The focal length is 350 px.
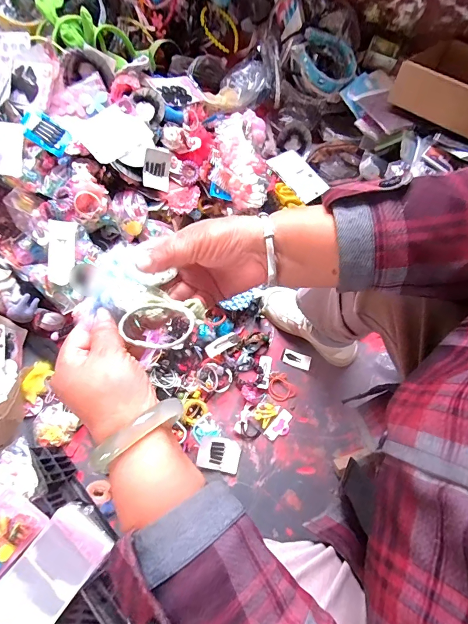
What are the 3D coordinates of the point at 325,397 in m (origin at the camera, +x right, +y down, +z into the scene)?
(0.202, 0.188, 0.768)

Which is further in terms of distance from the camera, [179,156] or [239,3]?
[239,3]

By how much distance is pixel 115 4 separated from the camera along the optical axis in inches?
36.60

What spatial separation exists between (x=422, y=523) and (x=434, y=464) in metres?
0.036

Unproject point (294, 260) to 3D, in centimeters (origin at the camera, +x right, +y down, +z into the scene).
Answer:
(5.3, -4.4, 30.3)

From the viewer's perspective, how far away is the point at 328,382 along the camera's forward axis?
77.9 centimetres

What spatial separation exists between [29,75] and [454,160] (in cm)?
95.4

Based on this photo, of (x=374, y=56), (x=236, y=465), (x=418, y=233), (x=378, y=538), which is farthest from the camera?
(x=374, y=56)

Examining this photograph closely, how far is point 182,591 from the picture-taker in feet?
0.642

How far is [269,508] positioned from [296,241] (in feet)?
1.983

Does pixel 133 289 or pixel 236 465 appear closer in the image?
pixel 133 289

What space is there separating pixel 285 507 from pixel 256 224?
24.33 inches

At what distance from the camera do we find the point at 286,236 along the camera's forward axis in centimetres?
29.3

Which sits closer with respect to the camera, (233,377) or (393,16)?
(233,377)

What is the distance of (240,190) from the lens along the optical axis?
0.815 meters

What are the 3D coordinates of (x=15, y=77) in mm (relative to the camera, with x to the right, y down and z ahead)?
(-479, -514, 764)

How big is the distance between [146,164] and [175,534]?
751 mm

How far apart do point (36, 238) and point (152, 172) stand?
11.38 inches

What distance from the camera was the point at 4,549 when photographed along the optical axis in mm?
497

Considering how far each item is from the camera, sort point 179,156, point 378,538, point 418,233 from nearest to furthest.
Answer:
1. point 378,538
2. point 418,233
3. point 179,156

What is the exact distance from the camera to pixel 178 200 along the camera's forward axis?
81.7 cm

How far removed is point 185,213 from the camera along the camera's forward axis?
2.716ft

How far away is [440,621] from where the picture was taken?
7.07 inches
